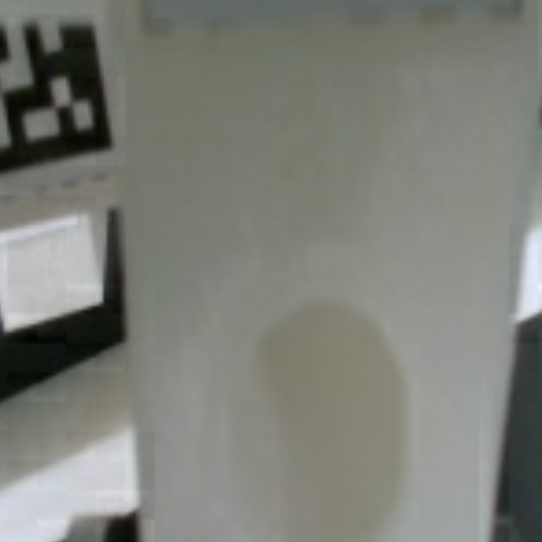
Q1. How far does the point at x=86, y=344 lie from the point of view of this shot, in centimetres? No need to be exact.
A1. Looks like 22 cm.

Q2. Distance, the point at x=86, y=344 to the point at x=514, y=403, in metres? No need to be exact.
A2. Looks like 0.18 m.

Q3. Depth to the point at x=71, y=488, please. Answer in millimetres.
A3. I'd estimate 206 mm.

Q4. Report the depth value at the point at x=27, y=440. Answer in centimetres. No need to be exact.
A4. The point at x=27, y=440 sits about 21 cm away.

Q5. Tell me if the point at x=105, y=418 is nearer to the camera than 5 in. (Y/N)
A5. N

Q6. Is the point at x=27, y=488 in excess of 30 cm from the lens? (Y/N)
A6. N

